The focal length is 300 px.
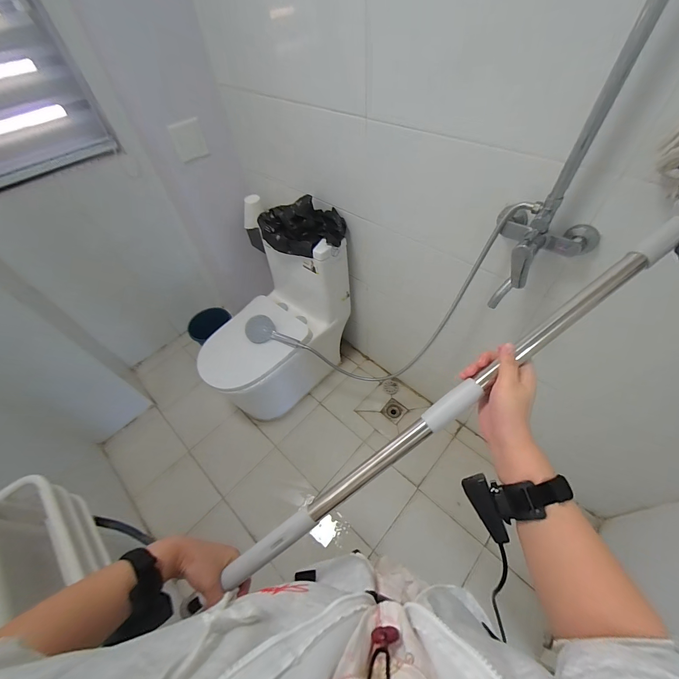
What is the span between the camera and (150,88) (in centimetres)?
108.3

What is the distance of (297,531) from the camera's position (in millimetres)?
401

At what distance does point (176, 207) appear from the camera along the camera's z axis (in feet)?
4.908

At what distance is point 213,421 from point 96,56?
1.422 metres

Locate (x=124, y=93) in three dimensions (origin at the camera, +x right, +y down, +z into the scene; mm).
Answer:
(-757, -866, 1074)

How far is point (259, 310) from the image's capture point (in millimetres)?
1346

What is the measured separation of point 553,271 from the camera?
710mm

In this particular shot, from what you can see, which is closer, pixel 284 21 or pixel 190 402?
pixel 284 21

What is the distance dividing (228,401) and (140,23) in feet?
4.652

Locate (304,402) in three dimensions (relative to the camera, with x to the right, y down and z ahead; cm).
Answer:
(-18.1, 32.4, 154.9)

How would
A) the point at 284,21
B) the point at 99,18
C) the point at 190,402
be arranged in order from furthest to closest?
1. the point at 190,402
2. the point at 284,21
3. the point at 99,18

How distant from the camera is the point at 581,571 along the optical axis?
26.9 centimetres

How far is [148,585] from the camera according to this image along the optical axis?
0.356m

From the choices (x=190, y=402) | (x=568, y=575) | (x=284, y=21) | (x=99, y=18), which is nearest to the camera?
(x=568, y=575)

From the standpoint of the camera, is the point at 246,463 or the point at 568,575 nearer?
the point at 568,575

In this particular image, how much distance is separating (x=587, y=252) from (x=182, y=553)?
2.949ft

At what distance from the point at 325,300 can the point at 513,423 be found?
995mm

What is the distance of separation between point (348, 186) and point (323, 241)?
0.844 ft

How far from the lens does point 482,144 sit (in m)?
0.811

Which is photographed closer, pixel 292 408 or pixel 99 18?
pixel 99 18

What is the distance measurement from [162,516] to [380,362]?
120.3cm

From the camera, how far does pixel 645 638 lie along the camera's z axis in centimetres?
24.5

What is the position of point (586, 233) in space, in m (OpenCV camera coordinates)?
(0.510, -0.218, 0.629)
